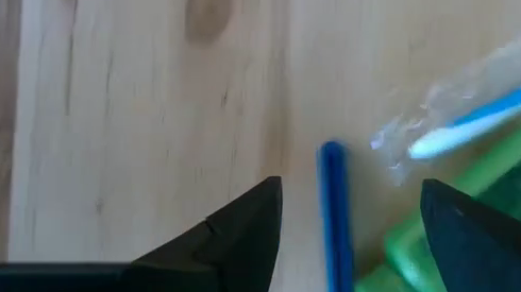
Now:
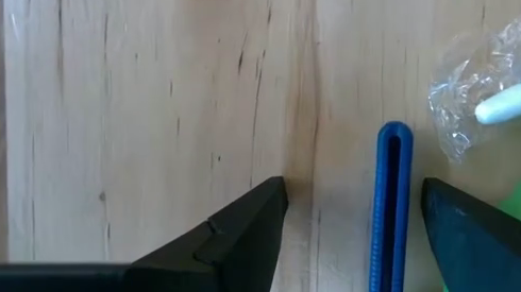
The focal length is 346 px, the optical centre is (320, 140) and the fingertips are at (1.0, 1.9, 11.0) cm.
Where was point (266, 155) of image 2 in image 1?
[242, 169]
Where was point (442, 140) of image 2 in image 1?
[384, 169]
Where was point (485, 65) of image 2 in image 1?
[418, 113]
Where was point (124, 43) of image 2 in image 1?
[126, 78]
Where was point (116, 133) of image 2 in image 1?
[114, 151]
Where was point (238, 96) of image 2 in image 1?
[222, 124]
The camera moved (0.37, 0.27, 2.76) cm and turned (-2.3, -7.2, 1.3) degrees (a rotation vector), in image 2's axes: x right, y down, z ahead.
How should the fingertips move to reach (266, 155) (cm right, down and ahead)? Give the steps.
Same point in image 1: (242, 169)
Lens distortion: small
With the camera's turn undone = (242, 169) rotated by (2.3, 7.2, -1.3) degrees = (287, 156)
Parallax in x = 287 - 266 = 21 px
Pixels from centre = 287 - 320 = -33 px
Depth = (focal length · move right - pixels from centre · move ahead) / parallax = (346 · 0.37 - (-33) · 2.76) / 21 = (128.02 - (-91.08)) / 21 = 219.1 / 21 = 10.4 cm
Right of the camera = (x - centre x) · depth / focal length = (266 - 320) · 10.4 / 346 = -1.6 cm
Down from the camera = (y - centre y) · depth / focal length = (155 - 140) · 10.4 / 346 = 0.5 cm
From the fingertips = (right, down, depth) - fingertips = (-1.6, 0.5, 10.4) - (1.0, 1.9, 11.0) = (-2.6, -1.4, -0.6) cm
If I closed now, would that point be between the fingertips? maybe
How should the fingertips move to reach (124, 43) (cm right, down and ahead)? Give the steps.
Same point in image 1: (126, 78)
Lens distortion: small
With the camera's turn undone = (126, 78) rotated by (2.3, 7.2, -1.3) degrees = (177, 71)
Parallax in x = 177 - 124 = 53 px
Pixels from centre = 177 - 320 = -143 px
Depth = (focal length · move right - pixels from centre · move ahead) / parallax = (346 · 0.37 - (-143) · 2.76) / 53 = (128.02 - (-394.68)) / 53 = 522.7 / 53 = 9.9 cm
Right of the camera = (x - centre x) · depth / focal length = (124 - 320) · 9.9 / 346 = -5.6 cm
Down from the camera = (y - centre y) · depth / focal length = (43 - 140) · 9.9 / 346 = -2.8 cm
From the fingertips = (right, down, depth) - fingertips = (-5.6, -2.8, 9.9) - (1.0, 1.9, 11.0) = (-6.6, -4.7, -1.1) cm
If I closed now, would that point be between the fingertips? no
